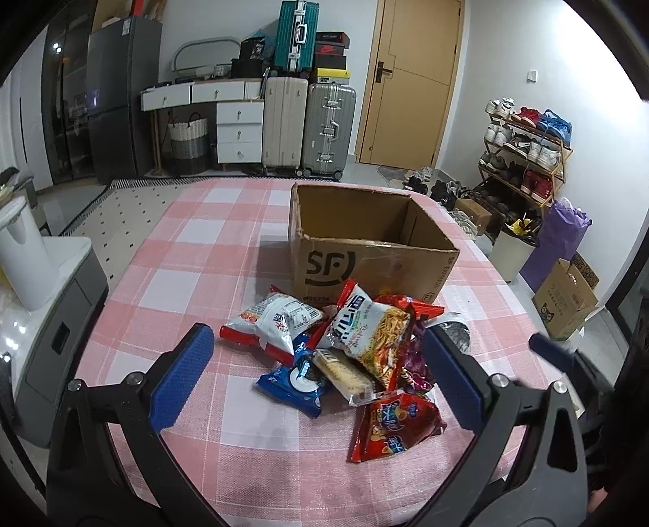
**Does the point at (148, 305) lie beyond 100 mm of the camera? Return a boolean.**
True

**Does the point at (379, 83) lie beyond 1000 mm of the camera? Return a boolean.**
True

**Does the point at (222, 376) lie beyond 610 mm of the camera? Return a boolean.**
False

**Does the point at (325, 169) lie beyond 1500 mm of the camera? Return a boolean.**
True

